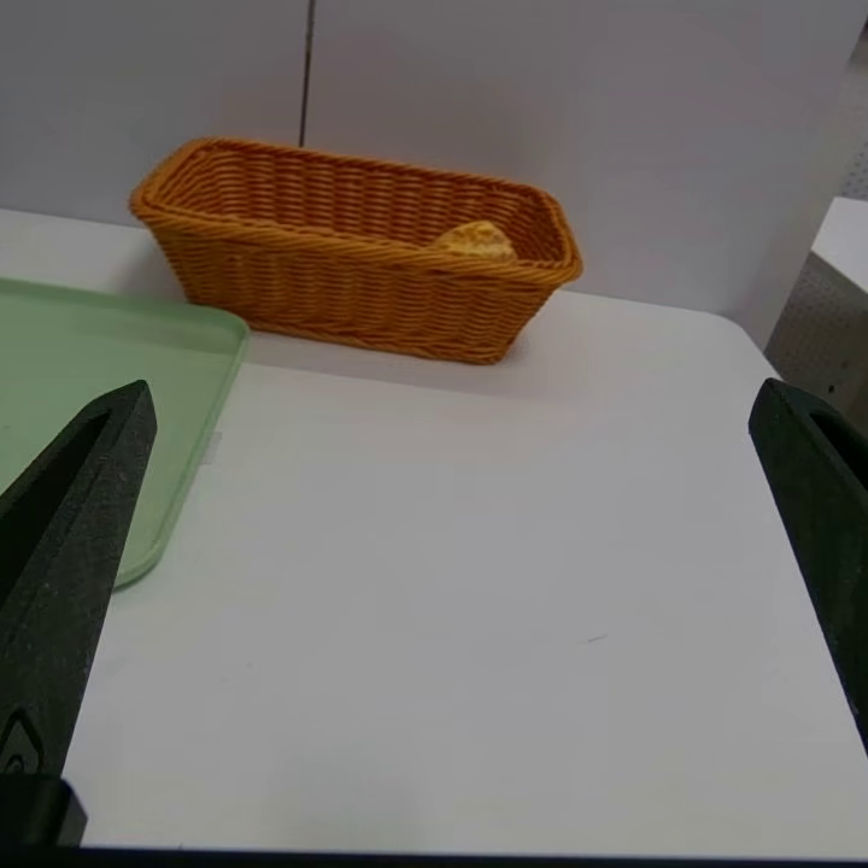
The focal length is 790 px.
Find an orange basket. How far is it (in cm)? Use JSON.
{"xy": [271, 261], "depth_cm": 49.2}
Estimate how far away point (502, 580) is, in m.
0.37
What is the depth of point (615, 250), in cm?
66.9
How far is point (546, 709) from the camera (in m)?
0.31
